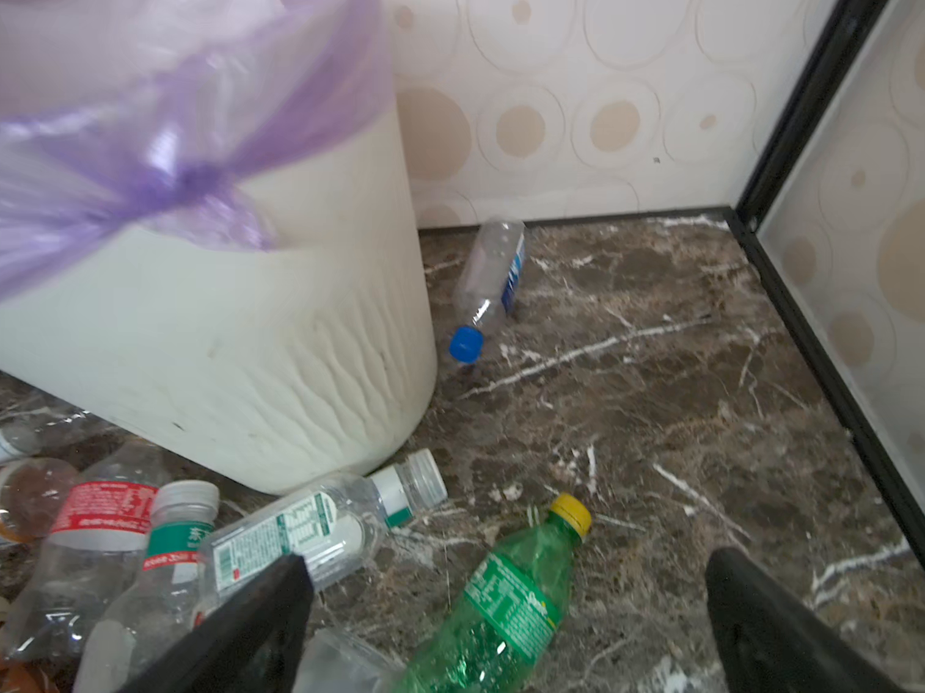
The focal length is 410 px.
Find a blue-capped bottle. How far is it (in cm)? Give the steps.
Position in the image: (491, 279)
Opposite edges: (467, 365), (502, 220)
Size in pixels = sqrt((502 - 467)^2 + (365 - 220)^2) = 149 px
Actual size: about 15.7 cm
Depth = focal length * actual size / size in pixels = 410 * 15.7 / 149 = 43.2 cm
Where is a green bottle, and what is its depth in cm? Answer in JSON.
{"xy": [494, 609], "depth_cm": 24.8}
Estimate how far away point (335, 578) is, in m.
0.30
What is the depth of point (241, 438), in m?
0.24
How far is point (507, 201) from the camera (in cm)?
55.1
